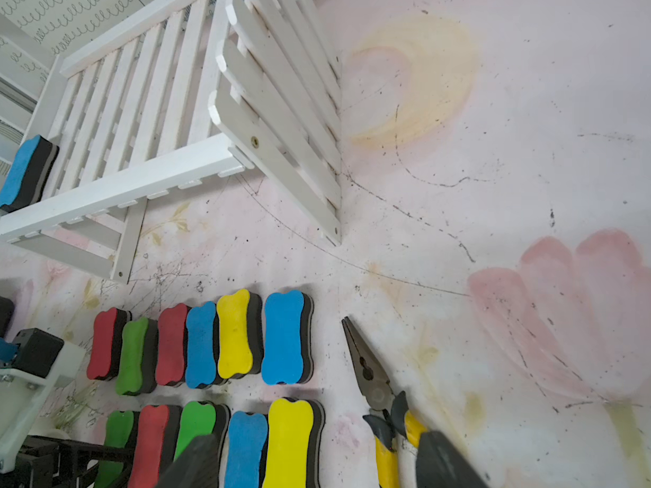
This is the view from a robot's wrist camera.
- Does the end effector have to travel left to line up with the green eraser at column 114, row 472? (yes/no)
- yes
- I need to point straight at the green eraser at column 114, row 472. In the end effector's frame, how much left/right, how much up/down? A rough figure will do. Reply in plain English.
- To center the green eraser at column 114, row 472 on the tool axis, the gripper moves 18 cm to the left and 22 cm down.
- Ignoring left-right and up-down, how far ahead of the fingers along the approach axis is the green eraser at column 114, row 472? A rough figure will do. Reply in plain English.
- The forward offset of the green eraser at column 114, row 472 from the gripper's fingertips along the gripper's pointing direction is 14 cm.
